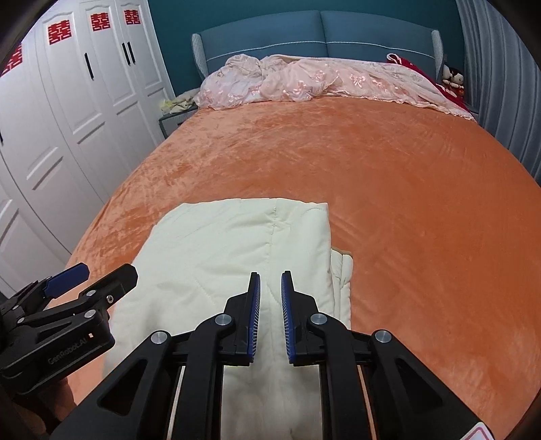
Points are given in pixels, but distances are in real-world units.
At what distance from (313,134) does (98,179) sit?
1222 mm

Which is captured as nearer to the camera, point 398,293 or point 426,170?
point 398,293

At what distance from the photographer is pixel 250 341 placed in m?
0.071

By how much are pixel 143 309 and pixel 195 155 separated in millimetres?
558

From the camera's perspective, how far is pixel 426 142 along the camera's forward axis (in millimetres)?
489

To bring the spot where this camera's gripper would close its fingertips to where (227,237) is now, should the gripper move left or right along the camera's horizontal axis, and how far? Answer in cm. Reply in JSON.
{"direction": "left", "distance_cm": 4.7}

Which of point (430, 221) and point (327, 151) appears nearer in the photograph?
point (430, 221)

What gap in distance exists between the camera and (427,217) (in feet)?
0.999

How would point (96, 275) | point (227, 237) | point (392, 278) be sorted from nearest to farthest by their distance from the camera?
point (227, 237)
point (392, 278)
point (96, 275)

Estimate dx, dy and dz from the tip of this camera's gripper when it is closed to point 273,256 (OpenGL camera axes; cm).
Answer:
(0.1, 1.1, -5.4)

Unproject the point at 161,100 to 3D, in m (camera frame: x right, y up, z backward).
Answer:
(-0.945, 1.096, -1.386)

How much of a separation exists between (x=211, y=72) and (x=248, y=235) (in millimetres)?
1569

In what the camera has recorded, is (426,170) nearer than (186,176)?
Yes

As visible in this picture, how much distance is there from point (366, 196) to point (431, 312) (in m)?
0.242

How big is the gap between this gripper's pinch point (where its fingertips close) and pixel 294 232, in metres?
0.075

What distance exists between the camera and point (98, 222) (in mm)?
470

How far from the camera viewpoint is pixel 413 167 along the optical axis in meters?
0.408

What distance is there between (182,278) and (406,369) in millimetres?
202

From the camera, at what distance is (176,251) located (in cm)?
22.9

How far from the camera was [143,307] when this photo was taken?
18.2 centimetres

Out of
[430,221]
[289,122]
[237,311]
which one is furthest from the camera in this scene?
[289,122]

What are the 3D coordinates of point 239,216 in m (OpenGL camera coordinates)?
(-0.034, 0.013, -0.231)

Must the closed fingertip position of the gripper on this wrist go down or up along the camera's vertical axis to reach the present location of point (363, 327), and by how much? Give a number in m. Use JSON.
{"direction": "down", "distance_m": 0.084}

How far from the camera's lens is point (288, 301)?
97 millimetres

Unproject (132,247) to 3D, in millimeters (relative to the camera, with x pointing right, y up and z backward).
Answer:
(-296, -43, -380)

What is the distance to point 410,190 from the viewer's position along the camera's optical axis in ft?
1.179

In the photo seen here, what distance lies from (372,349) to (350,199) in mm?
340
